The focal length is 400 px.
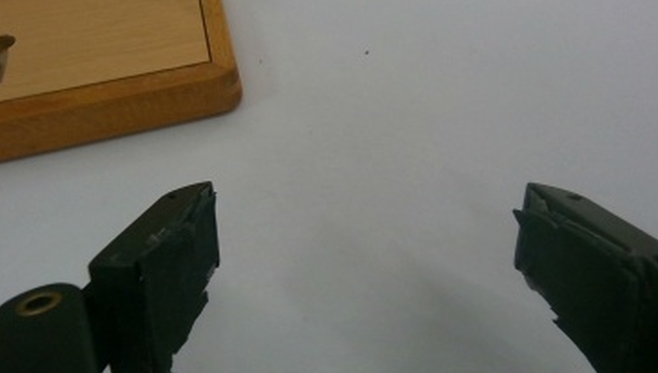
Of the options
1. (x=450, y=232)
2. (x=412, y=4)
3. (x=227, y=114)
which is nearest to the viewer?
(x=450, y=232)

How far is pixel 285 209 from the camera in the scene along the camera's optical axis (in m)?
0.14

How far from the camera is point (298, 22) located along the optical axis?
0.20 metres

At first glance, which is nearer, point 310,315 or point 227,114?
point 310,315

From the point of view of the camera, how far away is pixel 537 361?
0.385 ft

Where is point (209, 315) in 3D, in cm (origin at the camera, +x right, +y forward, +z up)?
(-3.7, 12.3, -4.0)

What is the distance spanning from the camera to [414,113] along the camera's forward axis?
16.6 cm

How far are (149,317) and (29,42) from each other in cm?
15.5

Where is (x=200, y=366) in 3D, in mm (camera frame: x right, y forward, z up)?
(-38, 116, -53)

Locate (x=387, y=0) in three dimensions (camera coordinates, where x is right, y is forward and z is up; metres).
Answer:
(0.031, 0.205, 0.098)

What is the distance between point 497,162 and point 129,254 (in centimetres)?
13.5

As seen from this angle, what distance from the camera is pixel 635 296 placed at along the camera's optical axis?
0.06 metres

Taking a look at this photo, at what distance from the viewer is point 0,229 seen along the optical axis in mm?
137

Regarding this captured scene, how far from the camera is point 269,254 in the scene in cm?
13.4

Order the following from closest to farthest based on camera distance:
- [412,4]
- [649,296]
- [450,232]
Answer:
[649,296]
[450,232]
[412,4]

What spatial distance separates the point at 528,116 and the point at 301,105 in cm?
9.6

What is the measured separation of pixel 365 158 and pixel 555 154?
77 millimetres

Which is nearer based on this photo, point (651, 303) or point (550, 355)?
point (651, 303)

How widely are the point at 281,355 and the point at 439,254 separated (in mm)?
61

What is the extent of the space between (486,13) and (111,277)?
209 mm

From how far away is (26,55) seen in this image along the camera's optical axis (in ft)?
0.51

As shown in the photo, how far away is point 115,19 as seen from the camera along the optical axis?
16.7 cm

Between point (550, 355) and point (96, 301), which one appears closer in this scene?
point (96, 301)
